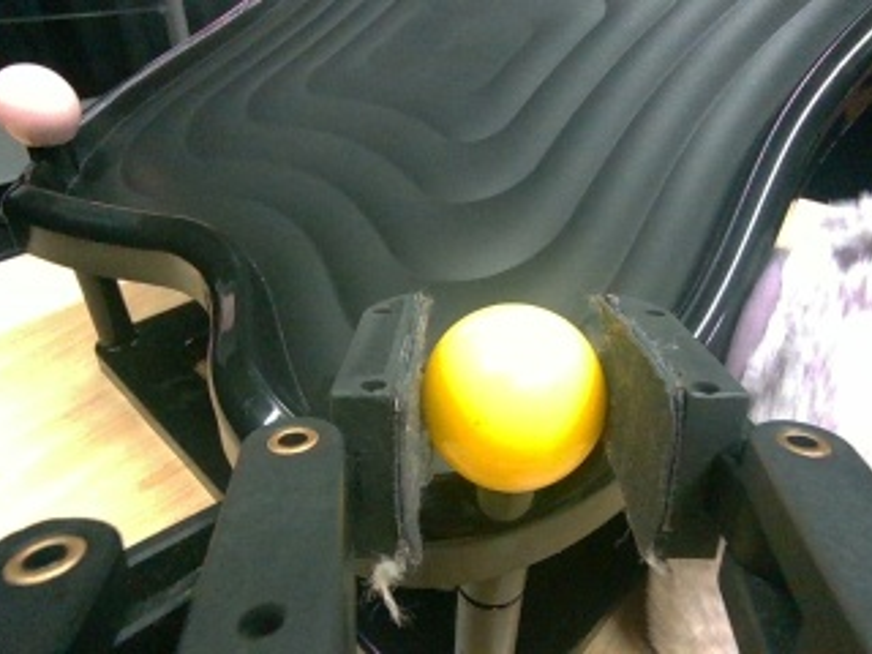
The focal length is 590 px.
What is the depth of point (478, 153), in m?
0.194
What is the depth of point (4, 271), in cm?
38.2
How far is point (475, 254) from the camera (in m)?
0.172
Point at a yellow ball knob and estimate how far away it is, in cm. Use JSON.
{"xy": [513, 396], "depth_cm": 7.9}
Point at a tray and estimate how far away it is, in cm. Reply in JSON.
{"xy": [480, 151], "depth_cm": 19.5}
